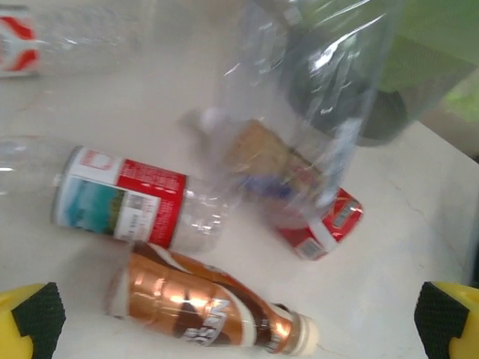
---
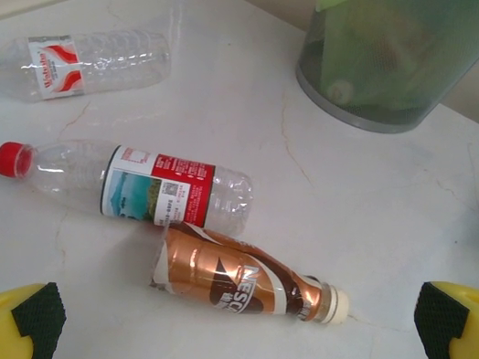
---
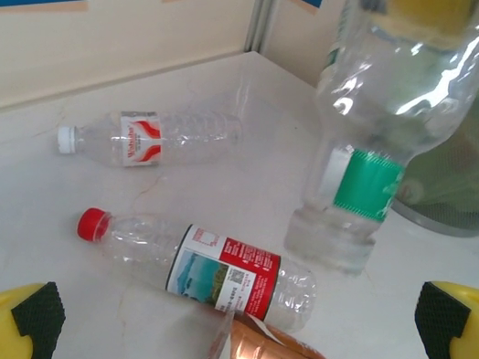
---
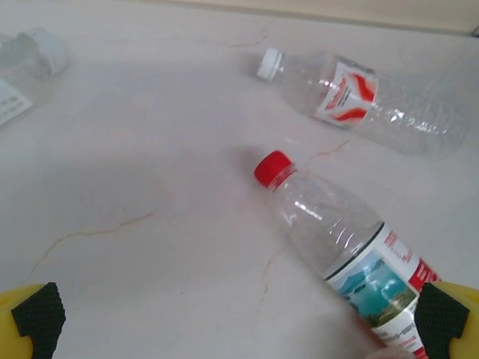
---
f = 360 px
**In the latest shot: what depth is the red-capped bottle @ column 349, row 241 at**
26.7 centimetres.

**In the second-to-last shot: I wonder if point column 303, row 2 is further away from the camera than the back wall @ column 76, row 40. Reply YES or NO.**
YES.

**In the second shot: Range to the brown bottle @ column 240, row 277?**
26.7 centimetres.

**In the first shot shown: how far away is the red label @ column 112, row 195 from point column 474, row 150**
61.7 centimetres.

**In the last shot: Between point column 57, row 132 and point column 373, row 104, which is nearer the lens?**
Point column 57, row 132.

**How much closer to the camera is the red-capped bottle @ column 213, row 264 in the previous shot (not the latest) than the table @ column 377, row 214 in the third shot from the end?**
9.5 centimetres.

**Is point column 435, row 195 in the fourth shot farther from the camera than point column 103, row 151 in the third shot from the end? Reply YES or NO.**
YES.

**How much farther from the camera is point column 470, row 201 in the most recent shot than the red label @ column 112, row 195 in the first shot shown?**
13.9 centimetres.

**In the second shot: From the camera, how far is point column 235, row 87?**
50.4 centimetres.

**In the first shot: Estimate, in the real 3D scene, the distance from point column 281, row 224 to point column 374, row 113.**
21.3 centimetres.

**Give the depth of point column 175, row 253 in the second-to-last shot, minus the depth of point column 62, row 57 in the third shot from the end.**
-6.3 centimetres.

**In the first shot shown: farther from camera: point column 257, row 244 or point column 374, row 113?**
Point column 374, row 113.

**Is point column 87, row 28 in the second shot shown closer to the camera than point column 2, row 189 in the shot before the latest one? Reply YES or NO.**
NO.

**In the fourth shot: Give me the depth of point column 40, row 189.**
27.1 centimetres.

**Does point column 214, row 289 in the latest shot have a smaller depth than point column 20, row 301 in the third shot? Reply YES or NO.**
NO.

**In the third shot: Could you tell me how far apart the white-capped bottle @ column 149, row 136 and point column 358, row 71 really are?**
31.4 centimetres.

